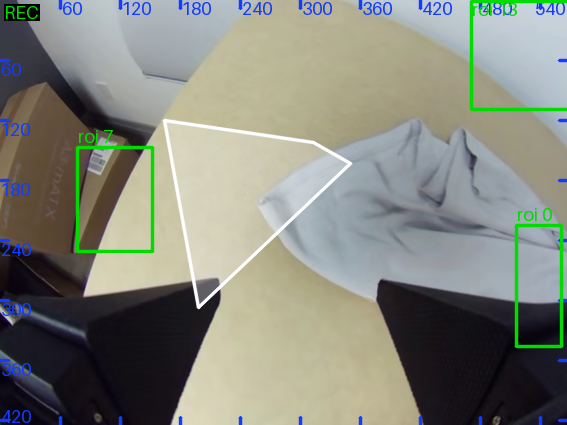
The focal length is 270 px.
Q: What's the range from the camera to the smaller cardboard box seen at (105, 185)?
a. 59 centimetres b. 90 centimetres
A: b.
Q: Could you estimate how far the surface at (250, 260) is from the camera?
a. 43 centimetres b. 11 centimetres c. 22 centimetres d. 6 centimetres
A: c.
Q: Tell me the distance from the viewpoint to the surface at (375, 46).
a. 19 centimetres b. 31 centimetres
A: b.
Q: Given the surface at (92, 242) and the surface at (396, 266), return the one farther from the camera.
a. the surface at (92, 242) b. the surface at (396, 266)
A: a.
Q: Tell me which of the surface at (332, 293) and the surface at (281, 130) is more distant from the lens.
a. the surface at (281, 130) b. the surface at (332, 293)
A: a.
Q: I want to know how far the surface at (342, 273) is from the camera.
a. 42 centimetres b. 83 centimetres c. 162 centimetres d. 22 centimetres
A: d.
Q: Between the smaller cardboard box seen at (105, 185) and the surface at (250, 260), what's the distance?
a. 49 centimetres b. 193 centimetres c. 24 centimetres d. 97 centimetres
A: d.
